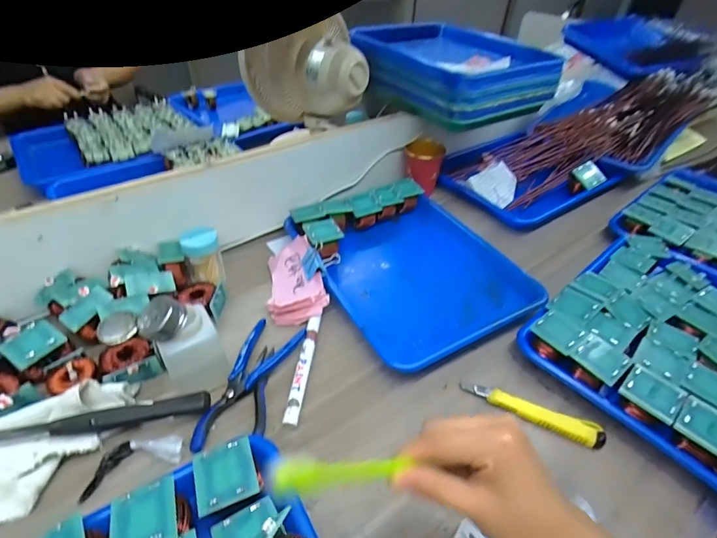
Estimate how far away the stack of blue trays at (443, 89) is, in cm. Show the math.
Opposite edges: (349, 35), (561, 77)
Real size across the line of sight ≈ 41.8 cm
Size in the image = √((561 − 349)² + (77 − 35)²) = 216 px
Focal length ≈ 390 px
Depth = focal length × real size ÷ size in the image = 390 × 41.8 ÷ 216 = 75.5 cm
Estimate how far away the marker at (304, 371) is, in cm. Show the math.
Opposite edges: (317, 315), (289, 426)
Real size across the line of sight ≈ 12.6 cm
Size in the image = √((317 − 289)² + (426 − 315)²) = 114 px
Depth = focal length × real size ÷ size in the image = 390 × 12.6 ÷ 114 = 43.1 cm
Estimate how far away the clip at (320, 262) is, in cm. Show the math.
Opposite edges: (303, 273), (338, 253)
Real size across the line of sight ≈ 5.4 cm
Size in the image = √((338 − 303)² + (273 − 253)²) = 40 px
Depth = focal length × real size ÷ size in the image = 390 × 5.4 ÷ 40 = 52.6 cm
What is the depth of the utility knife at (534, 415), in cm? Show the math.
Opposite edges: (462, 383), (604, 445)
Real size across the line of sight ≈ 15.9 cm
Size in the image = √((604 − 462)² + (445 − 383)²) = 155 px
Depth = focal length × real size ÷ size in the image = 390 × 15.9 ÷ 155 = 40.0 cm
